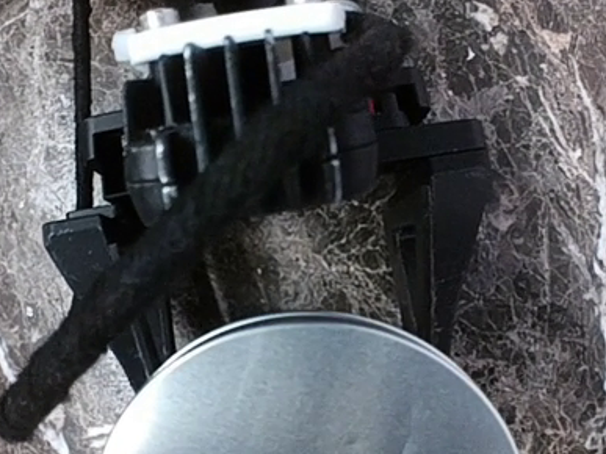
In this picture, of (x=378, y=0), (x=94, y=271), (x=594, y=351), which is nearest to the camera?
(x=94, y=271)

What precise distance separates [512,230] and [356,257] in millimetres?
65

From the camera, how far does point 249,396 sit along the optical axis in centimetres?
9.1

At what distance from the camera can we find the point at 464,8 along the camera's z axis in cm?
22.2

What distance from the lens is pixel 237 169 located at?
0.210 ft

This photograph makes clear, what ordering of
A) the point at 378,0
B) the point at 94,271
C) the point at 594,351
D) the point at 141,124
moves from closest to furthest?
1. the point at 141,124
2. the point at 94,271
3. the point at 594,351
4. the point at 378,0

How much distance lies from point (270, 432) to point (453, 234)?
0.272ft

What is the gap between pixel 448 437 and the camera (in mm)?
90

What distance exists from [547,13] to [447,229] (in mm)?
144

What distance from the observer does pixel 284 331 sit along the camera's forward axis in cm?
9.2

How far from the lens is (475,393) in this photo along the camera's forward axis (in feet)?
0.297

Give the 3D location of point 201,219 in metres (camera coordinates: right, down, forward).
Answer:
(-0.012, -0.001, 0.064)

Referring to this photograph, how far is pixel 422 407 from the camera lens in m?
0.091

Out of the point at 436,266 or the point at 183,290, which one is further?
the point at 183,290

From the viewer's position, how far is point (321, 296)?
0.678 feet

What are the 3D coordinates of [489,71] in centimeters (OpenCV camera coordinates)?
(8.0, -6.8, 21.7)

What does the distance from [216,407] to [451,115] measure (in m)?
0.166

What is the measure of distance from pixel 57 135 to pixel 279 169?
195mm

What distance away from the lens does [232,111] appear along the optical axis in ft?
0.247

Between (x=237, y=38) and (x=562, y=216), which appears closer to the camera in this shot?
(x=237, y=38)

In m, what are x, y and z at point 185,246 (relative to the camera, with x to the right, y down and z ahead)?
(-0.014, 0.002, 0.064)

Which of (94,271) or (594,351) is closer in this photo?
(94,271)

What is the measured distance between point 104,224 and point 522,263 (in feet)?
0.514
